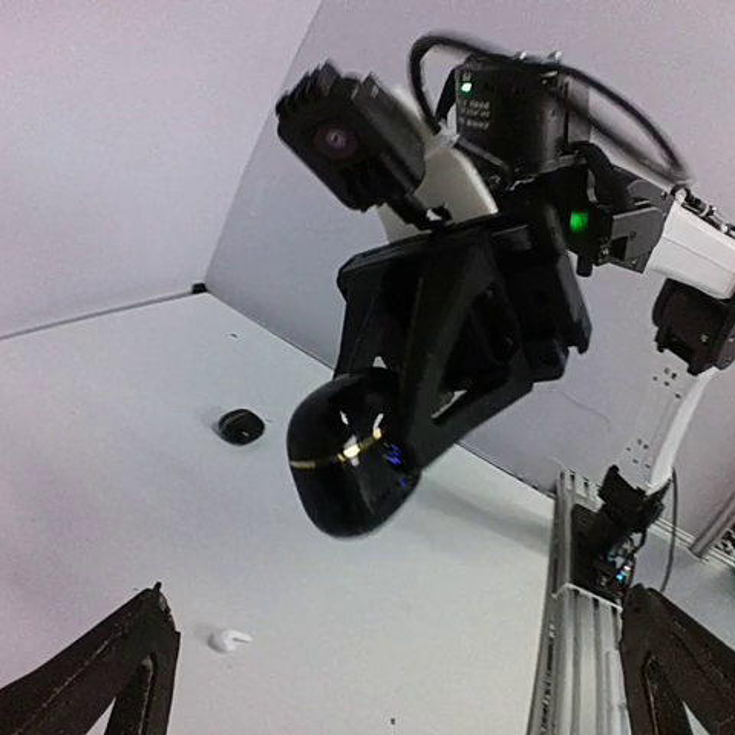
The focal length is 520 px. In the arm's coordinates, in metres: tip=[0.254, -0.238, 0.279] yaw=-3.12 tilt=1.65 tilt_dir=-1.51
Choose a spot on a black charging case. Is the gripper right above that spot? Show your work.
Black charging case: pixel (348, 467)
Spot straight below the gripper: below the image
Offset right in the image ≈ -0.014 m
Offset up in the image ≈ 0.063 m
Image right, in the arm's axes = (cos(yaw), sin(yaw)) = (cos(-3.12), sin(-3.12)) = (-1.000, -0.022)
Image up, in the arm's axes = (-sin(yaw), cos(yaw)) = (0.022, -1.000)
Move = offset right × image right + offset up × image up = -0.014 × (-1.000, -0.022) + 0.063 × (0.022, -1.000) = (0.015, -0.063) m
New position = tip + move = (0.254, -0.238) + (0.015, -0.063) = (0.269, -0.301) m
Length of the move = √(0.015² + (-0.063)²) = 0.065 m
Lined up (within 0.02 m)? 0.065 ≥ 0.02, so no
